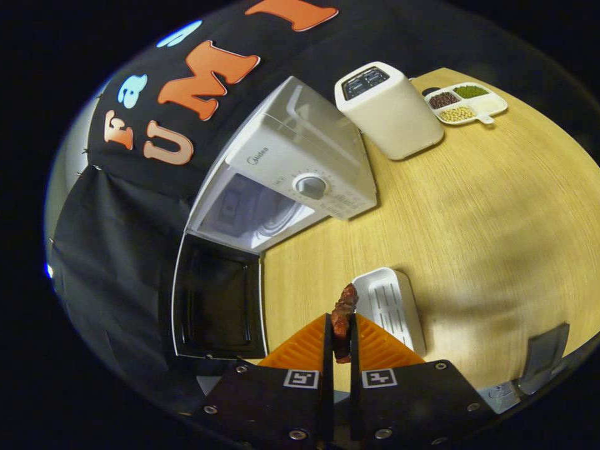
From this vantage point, how far off is the point at 304,215?
A: 69.8 centimetres
B: 115.2 centimetres
C: 42.3 centimetres
-> C: 42.3 centimetres
What's the distance to the point at 248,93 from the camera position?
A: 24.5 centimetres
B: 11.3 centimetres
C: 53.1 centimetres
D: 5.2 centimetres
-> C: 53.1 centimetres
Distance of the point at 455,184 from the lens?
A: 67.3 centimetres
B: 33.2 centimetres
C: 23.3 centimetres
D: 47.3 centimetres
-> C: 23.3 centimetres
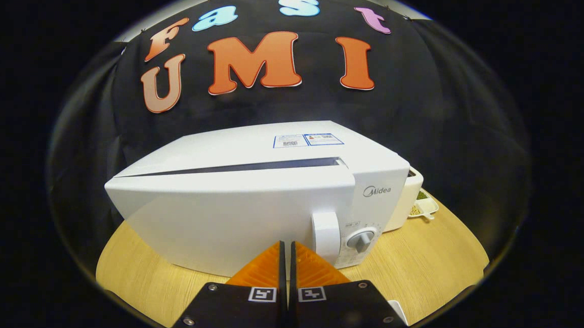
From this vantage point, how far off is the point at 402,161?
A: 13.7 centimetres
B: 6.6 centimetres
C: 59.5 centimetres
D: 28.6 centimetres
-> A: 13.7 centimetres
What's the distance to the point at 383,213 from the camera position?
A: 6.1 centimetres
B: 9.8 centimetres
C: 15.8 centimetres
-> C: 15.8 centimetres
Distance of the point at 227,75 from the lens?
A: 30.1 centimetres
B: 81.6 centimetres
C: 49.5 centimetres
D: 134.3 centimetres
-> C: 49.5 centimetres
